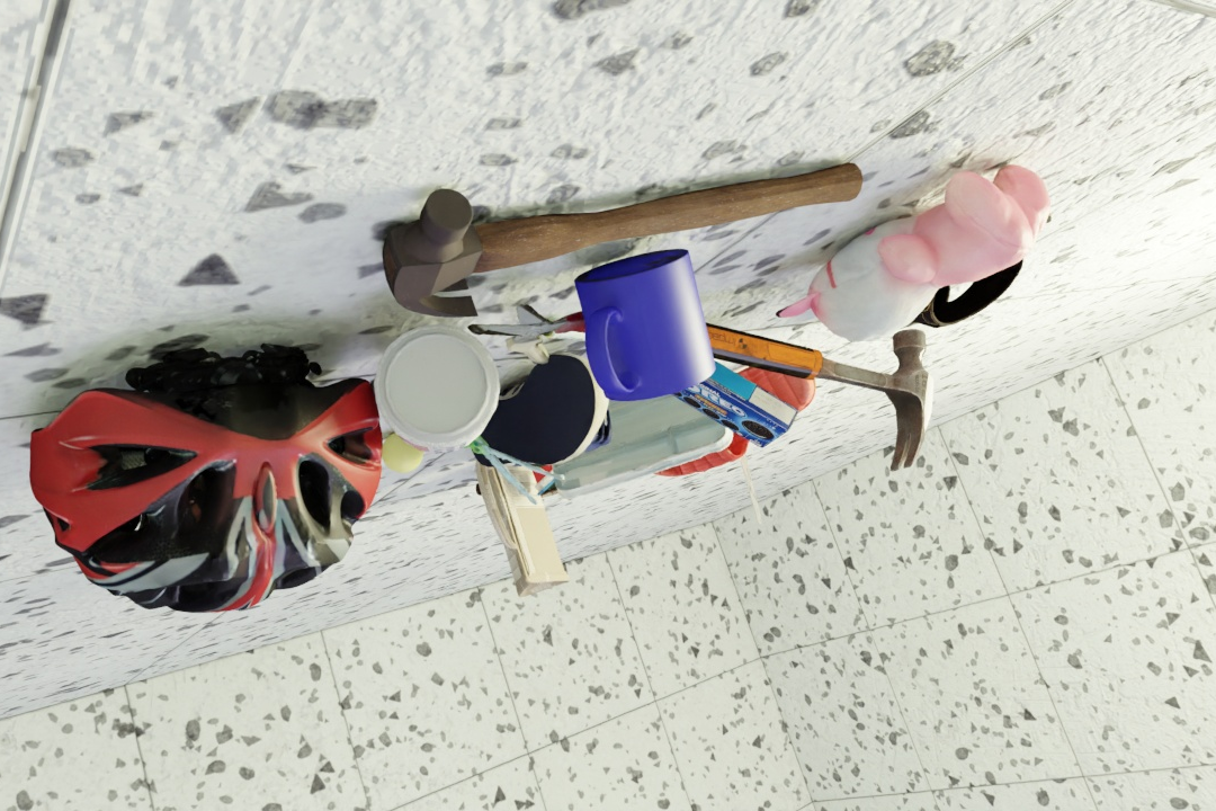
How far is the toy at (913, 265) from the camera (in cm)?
84.7
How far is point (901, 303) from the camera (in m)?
0.967
